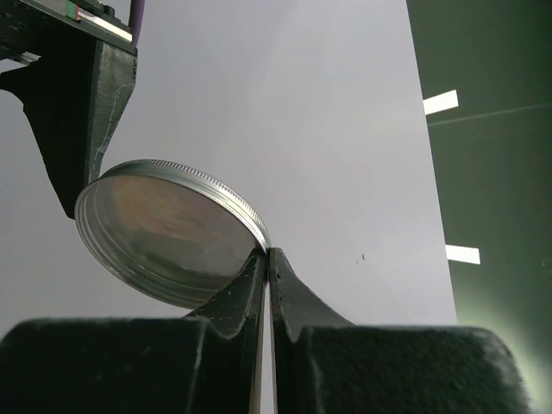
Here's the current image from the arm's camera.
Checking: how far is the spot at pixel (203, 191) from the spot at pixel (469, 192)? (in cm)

Around 135.0 centimetres, point to point.

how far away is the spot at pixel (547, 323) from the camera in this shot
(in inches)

Somewhere near 55.0 inches.

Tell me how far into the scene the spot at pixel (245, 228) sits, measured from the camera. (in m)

That's 0.134 metres.

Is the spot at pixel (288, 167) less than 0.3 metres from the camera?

no

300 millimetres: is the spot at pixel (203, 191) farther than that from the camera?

no

